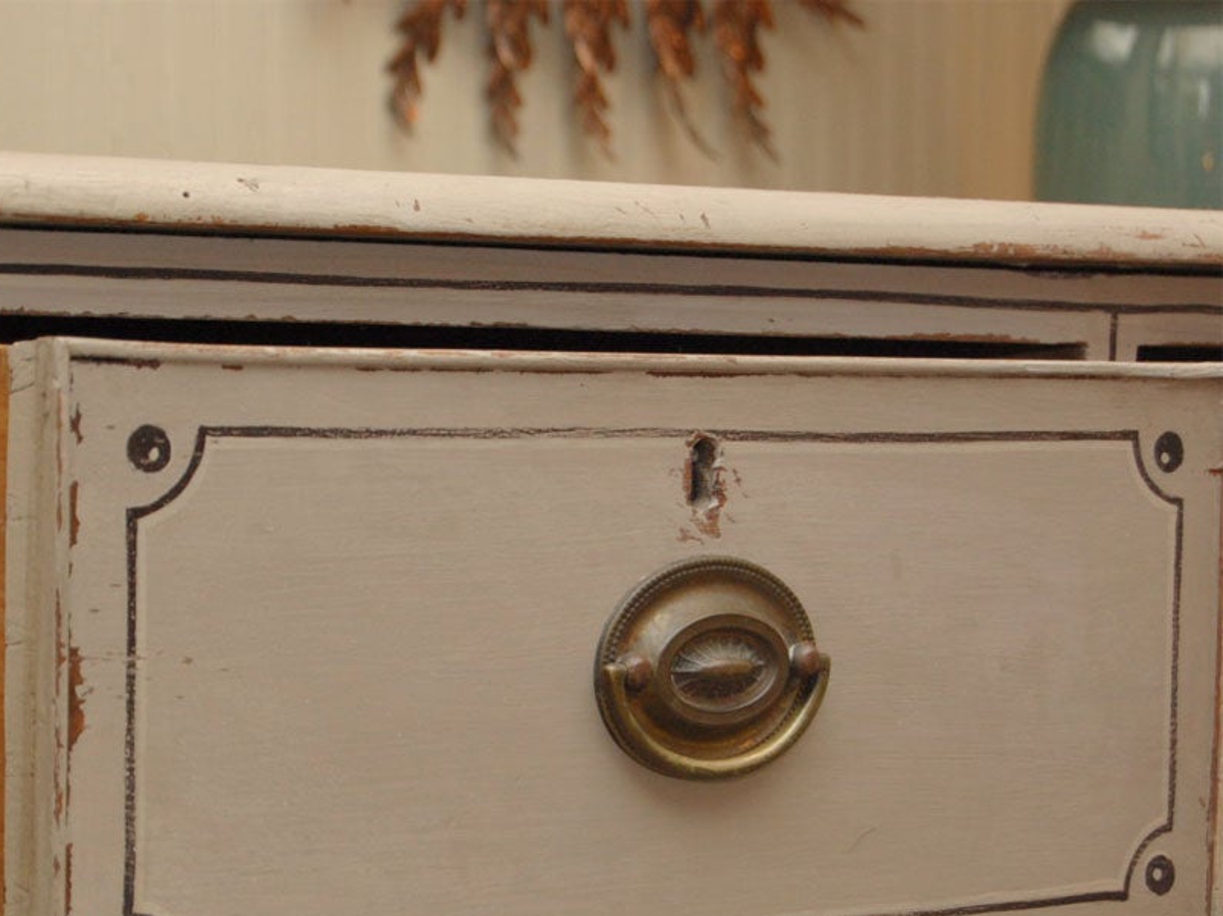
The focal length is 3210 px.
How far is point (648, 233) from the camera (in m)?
0.84
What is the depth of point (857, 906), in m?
0.85
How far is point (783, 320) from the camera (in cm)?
88.5
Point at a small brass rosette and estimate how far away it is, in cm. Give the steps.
Position in the image: (709, 669)
Endpoints: (603, 715), (810, 627)
Size in the image = √((810 - 603)² + (715 - 627)²) = 225 px
Real size ≈ 5.8 cm
Depth = focal length · real size / size in the image = 3210 · 5.8 / 225 = 82.7 cm
